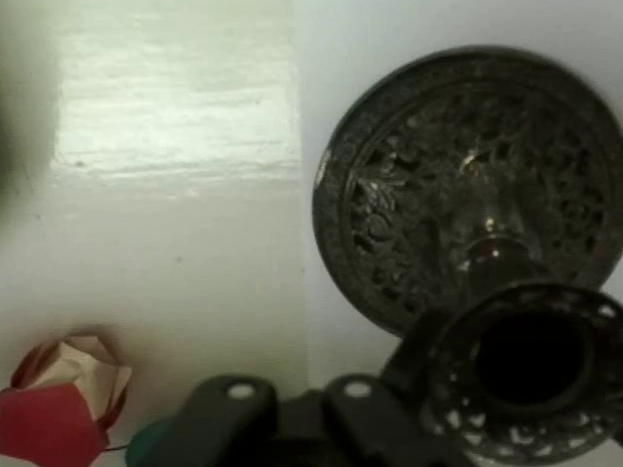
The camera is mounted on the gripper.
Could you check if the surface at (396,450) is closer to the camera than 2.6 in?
no
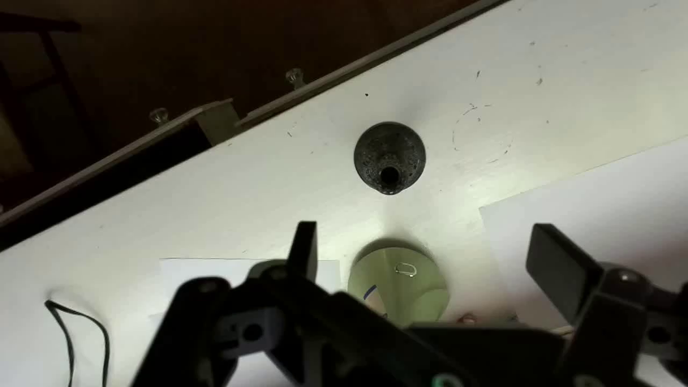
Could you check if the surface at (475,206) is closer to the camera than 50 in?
yes
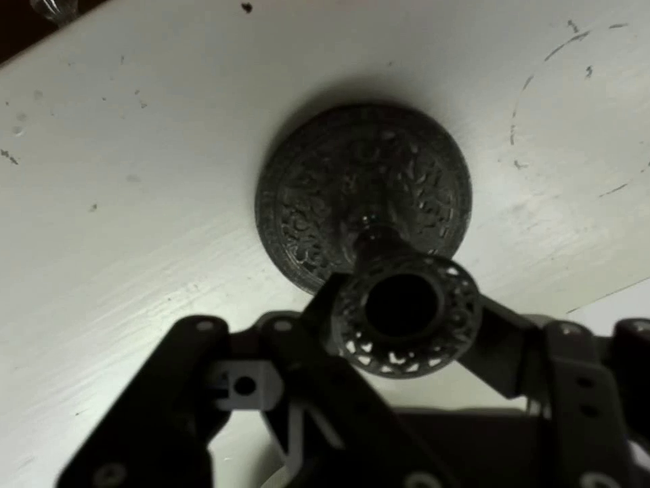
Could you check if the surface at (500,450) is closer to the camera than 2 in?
no
